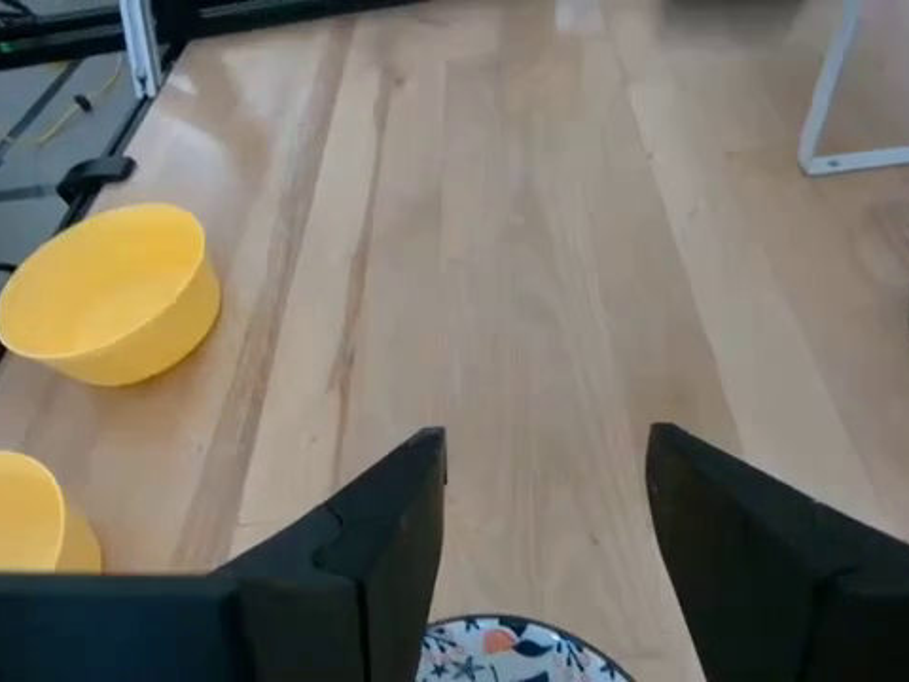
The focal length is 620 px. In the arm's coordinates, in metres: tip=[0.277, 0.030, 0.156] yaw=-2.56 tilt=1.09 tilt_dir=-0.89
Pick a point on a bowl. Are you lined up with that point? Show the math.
Bowl: pixel (106, 309)
Spot straight below the gripper: (577, 627)
Gap right in the image: about -0.277 m
Gap up in the image: about 0.212 m
Image right, in the arm's axes = (cos(yaw), sin(yaw)) = (cos(-2.56), sin(-2.56)) = (-0.836, -0.549)
Image up, in the arm's axes = (-sin(yaw), cos(yaw)) = (0.549, -0.836)
Move = gap right * image right + gap up * image up = -0.277 * (-0.836, -0.549) + 0.212 * (0.549, -0.836) = (0.348, -0.025) m
New position = tip + move = (0.277, 0.030) + (0.348, -0.025) = (0.625, 0.005) m
Distance to move = sqrt(0.348^2 + (-0.025)^2) = 0.349 m
Lined up (within 0.02 m)? 0.349 >= 0.02, so no
